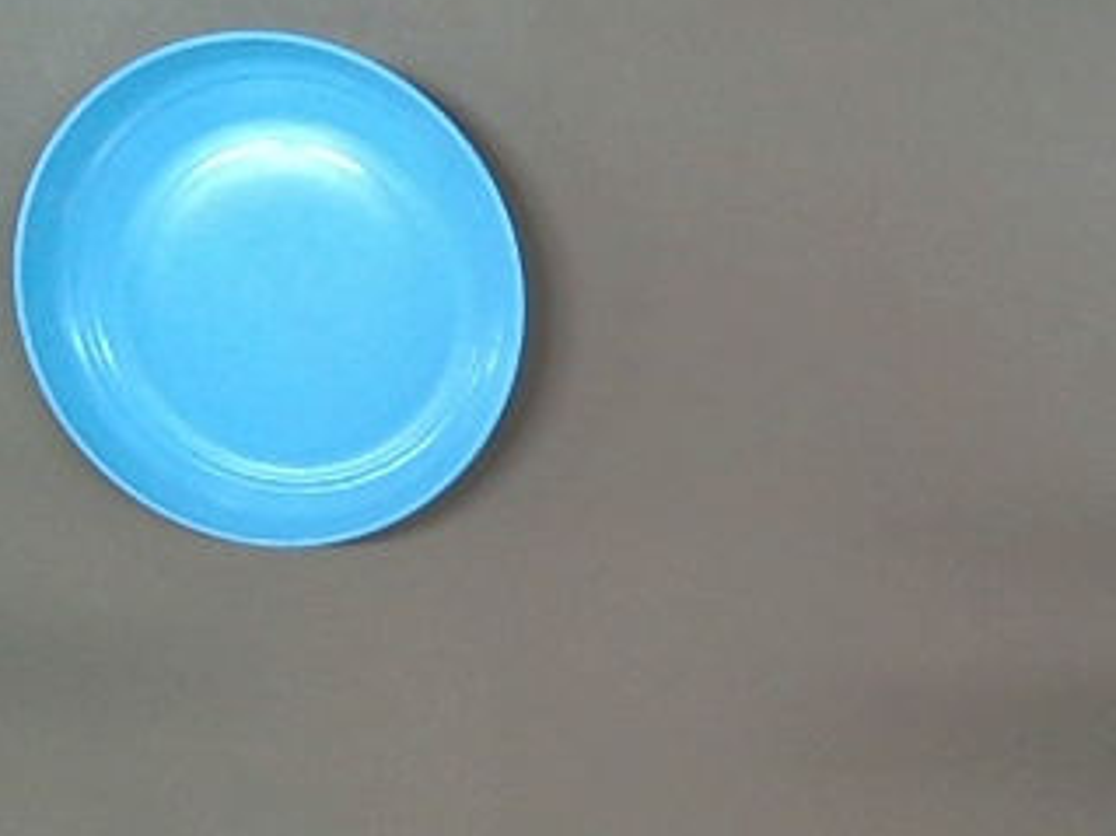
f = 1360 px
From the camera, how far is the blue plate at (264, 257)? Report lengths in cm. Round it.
Its depth is about 54 cm.
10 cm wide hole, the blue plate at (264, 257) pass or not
No
